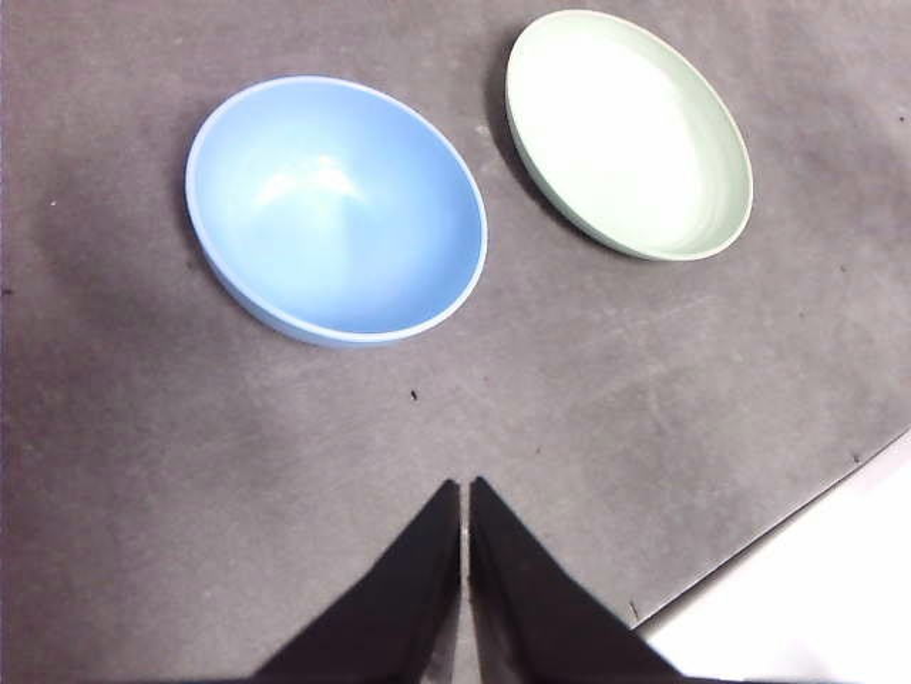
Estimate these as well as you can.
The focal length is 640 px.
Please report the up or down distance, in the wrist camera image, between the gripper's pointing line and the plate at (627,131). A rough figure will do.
50 millimeters up

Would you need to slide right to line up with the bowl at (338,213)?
nope

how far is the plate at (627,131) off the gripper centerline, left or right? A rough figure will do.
116 millimeters to the right

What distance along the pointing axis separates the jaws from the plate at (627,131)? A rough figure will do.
about 392 millimeters

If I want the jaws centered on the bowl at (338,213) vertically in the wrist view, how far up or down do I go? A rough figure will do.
16 millimeters up

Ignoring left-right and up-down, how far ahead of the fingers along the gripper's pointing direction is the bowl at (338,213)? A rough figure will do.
about 239 millimeters

